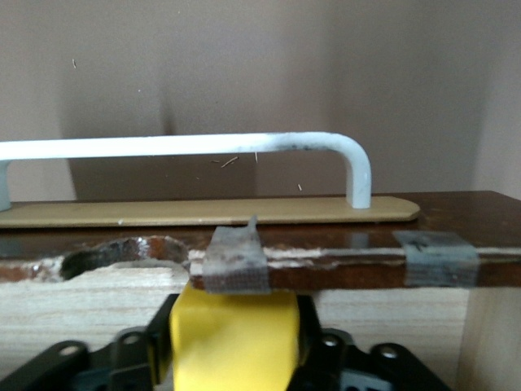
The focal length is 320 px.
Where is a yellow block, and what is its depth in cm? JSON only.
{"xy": [236, 342], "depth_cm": 13.0}
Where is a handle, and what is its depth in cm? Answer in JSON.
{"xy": [199, 144], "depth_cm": 12.3}
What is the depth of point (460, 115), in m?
0.256
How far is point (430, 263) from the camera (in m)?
0.092
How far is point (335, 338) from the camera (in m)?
0.113
